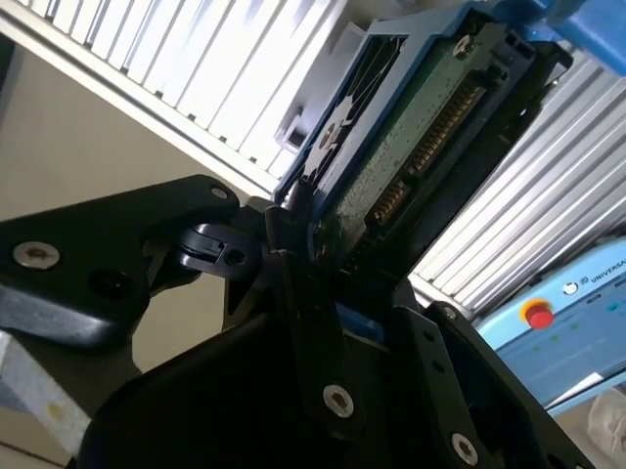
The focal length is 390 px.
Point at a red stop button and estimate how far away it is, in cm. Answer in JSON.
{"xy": [540, 317], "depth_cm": 45.8}
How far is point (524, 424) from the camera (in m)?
0.087
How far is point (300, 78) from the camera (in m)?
0.400
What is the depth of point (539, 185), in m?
0.445
